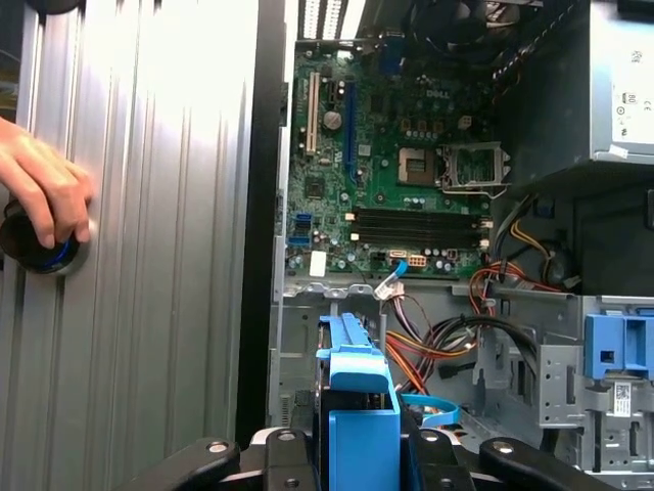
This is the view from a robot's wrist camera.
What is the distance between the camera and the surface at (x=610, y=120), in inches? 12 in.
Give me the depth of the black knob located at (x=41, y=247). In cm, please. 38 cm.
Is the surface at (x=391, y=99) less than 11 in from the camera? No.
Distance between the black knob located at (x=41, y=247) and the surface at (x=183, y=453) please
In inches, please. 15 in.
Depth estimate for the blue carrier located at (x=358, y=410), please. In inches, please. 5 in.
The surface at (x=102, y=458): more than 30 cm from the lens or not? Yes.
